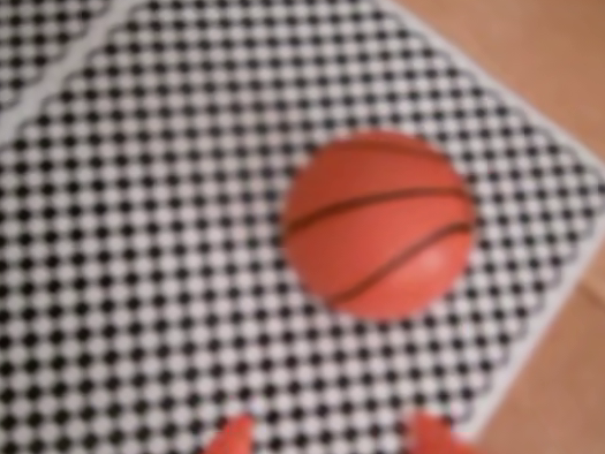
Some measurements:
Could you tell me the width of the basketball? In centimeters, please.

approximately 5.4 centimeters

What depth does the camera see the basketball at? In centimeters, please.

approximately 10.5 centimeters

